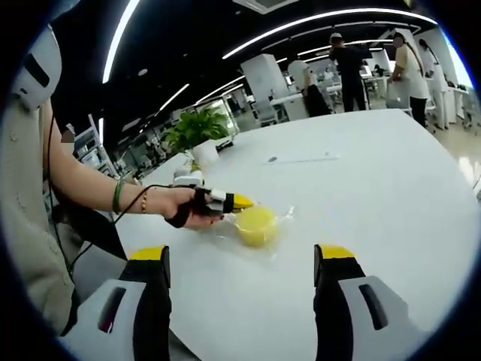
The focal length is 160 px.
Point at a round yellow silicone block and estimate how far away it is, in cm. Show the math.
Location: (256, 221)
Edge pixels: (239, 233), (275, 220)
Size in the image = sqrt((275 - 239)**2 + (233 - 220)**2) = 38 px
Real size ~ 7.4 cm
Depth = focal length * real size / size in the image = 160 * 7.4 / 38 = 31.2 cm
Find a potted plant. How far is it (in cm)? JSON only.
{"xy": [192, 134], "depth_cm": 75.9}
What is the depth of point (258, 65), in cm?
448.7
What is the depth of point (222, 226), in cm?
38.4
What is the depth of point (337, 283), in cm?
5.6
